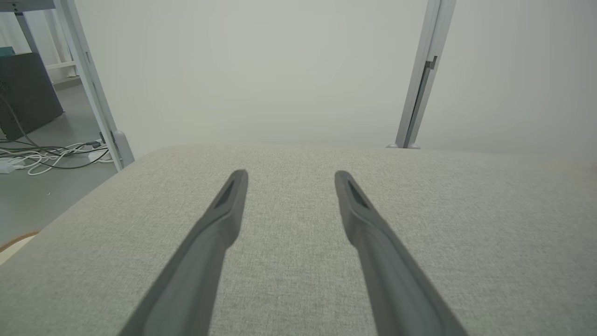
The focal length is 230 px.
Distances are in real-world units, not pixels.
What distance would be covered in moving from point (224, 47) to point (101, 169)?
94.5 centimetres

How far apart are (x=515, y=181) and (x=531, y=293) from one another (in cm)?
20.1

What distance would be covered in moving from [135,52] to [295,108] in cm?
52.2

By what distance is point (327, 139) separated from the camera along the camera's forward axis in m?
0.764

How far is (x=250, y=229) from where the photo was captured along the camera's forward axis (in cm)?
25.0

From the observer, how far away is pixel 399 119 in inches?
28.05

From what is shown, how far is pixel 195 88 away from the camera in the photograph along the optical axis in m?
0.725

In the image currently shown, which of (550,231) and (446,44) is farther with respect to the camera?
(446,44)

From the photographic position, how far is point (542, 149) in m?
0.714

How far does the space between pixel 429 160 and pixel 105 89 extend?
3.268 feet

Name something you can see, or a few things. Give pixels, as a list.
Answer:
- dark cabinet (25, 94)

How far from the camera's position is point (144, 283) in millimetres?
198

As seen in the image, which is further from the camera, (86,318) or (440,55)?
(440,55)

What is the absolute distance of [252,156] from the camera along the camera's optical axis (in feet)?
1.339

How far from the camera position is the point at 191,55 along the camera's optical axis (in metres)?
0.673

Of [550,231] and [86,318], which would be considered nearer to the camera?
[86,318]

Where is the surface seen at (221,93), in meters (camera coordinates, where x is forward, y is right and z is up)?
(0.724, -0.242, 0.212)

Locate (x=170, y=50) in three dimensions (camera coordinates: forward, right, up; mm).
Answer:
(671, -378, 327)
